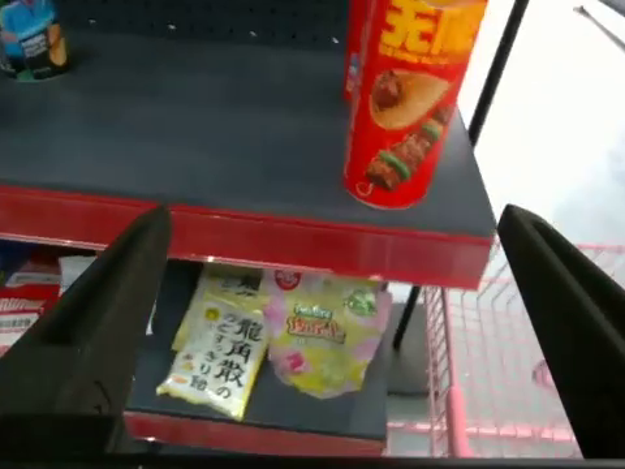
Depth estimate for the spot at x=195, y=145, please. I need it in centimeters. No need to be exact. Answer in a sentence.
The depth of the spot at x=195, y=145 is 35 cm.

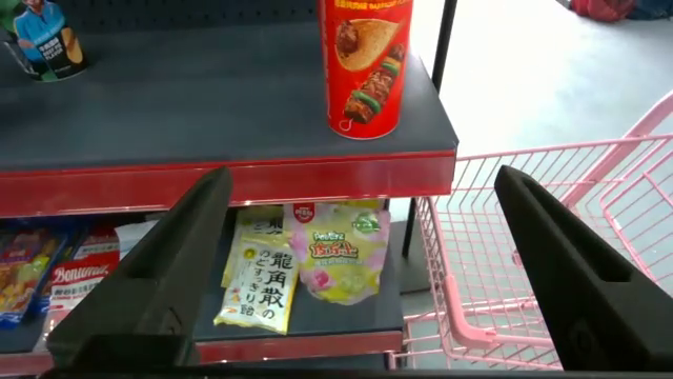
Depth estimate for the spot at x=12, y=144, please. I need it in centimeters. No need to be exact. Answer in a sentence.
The depth of the spot at x=12, y=144 is 30 cm.

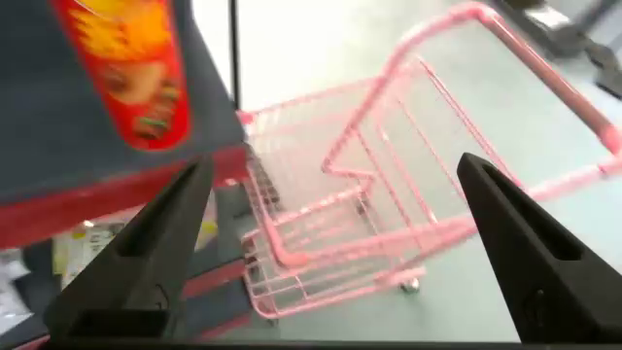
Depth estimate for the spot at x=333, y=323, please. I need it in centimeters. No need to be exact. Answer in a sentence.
The depth of the spot at x=333, y=323 is 110 cm.

